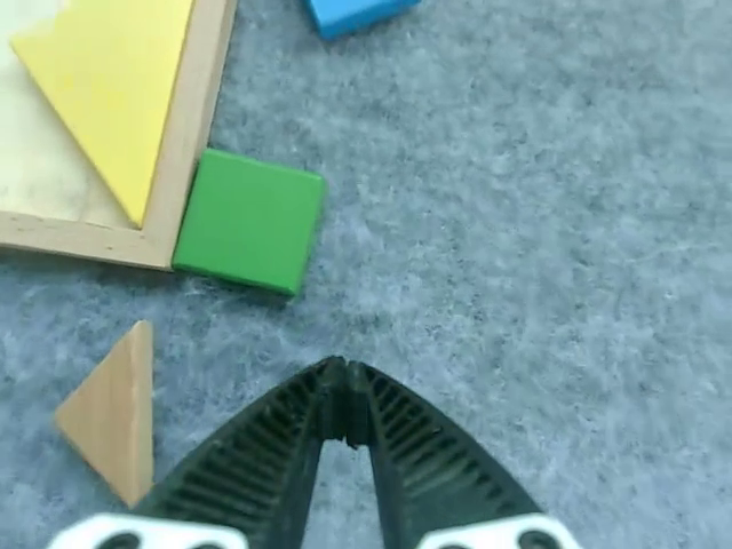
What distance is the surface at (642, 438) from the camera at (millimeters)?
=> The surface at (642, 438) has a depth from the camera of 147 millimeters.
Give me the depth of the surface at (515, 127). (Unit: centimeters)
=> The distance between the lens and the surface at (515, 127) is 16.2 centimeters.
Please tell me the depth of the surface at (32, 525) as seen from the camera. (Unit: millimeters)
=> From the lens, the surface at (32, 525) is about 137 millimeters away.
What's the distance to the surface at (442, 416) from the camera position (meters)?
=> The depth of the surface at (442, 416) is 0.103 meters.
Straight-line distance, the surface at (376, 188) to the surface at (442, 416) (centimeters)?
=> The segment joining the surface at (376, 188) and the surface at (442, 416) has a length of 7.8 centimeters.
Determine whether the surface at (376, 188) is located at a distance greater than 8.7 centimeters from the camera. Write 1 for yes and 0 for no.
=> 1
